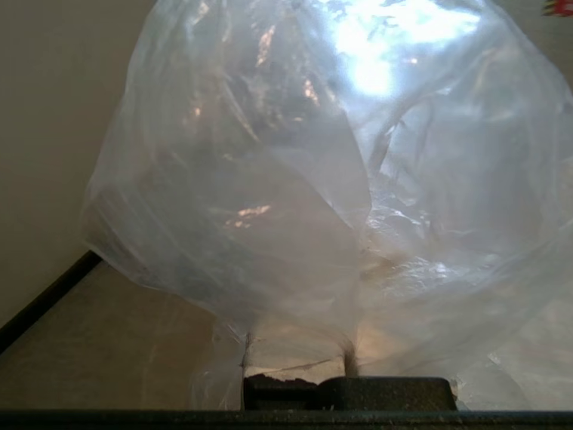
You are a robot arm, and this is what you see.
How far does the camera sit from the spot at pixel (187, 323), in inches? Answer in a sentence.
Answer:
Looking through the camera, the spot at pixel (187, 323) is about 33.6 inches away.
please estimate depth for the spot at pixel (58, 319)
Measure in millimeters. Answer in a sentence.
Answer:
Along the camera's viewing axis, the spot at pixel (58, 319) is 890 millimeters out.
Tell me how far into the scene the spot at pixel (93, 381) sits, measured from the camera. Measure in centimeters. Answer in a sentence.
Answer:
Along the camera's viewing axis, the spot at pixel (93, 381) is 79.0 centimeters out.
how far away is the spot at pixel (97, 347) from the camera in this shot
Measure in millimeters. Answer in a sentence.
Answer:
The spot at pixel (97, 347) has a depth from the camera of 839 millimeters.
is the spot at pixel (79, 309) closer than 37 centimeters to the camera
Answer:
no
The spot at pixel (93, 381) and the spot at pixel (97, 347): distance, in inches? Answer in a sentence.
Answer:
The distance of the spot at pixel (93, 381) from the spot at pixel (97, 347) is about 2.9 inches.
